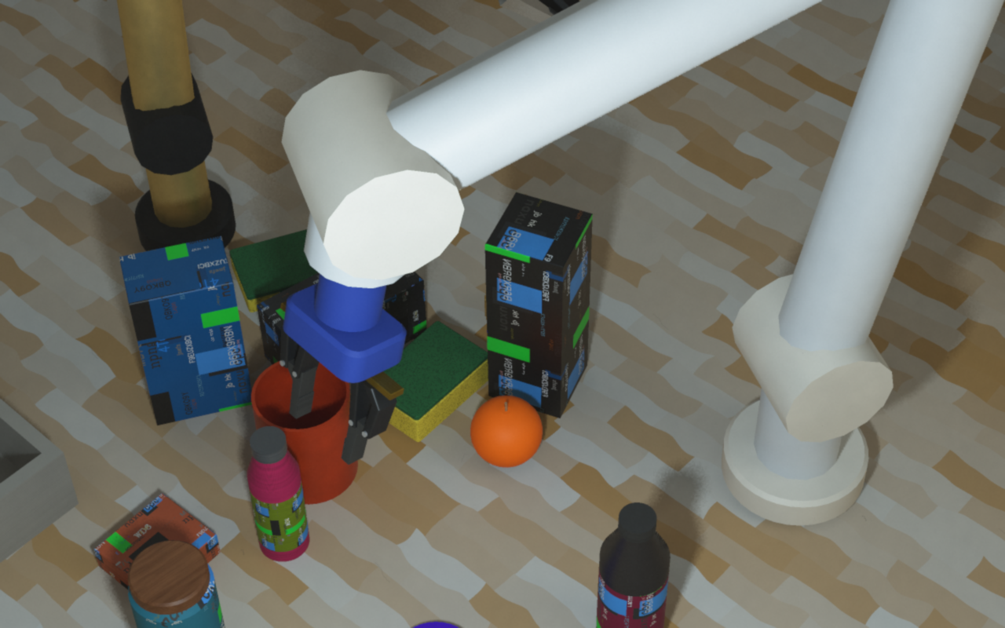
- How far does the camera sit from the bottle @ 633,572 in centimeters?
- 149 cm
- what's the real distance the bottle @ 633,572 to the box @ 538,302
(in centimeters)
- 28 cm
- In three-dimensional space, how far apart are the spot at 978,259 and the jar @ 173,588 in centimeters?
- 89 cm
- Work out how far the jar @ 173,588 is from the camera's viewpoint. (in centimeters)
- 148 cm
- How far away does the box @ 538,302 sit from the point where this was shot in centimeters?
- 165 cm
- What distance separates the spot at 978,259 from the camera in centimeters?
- 189 cm
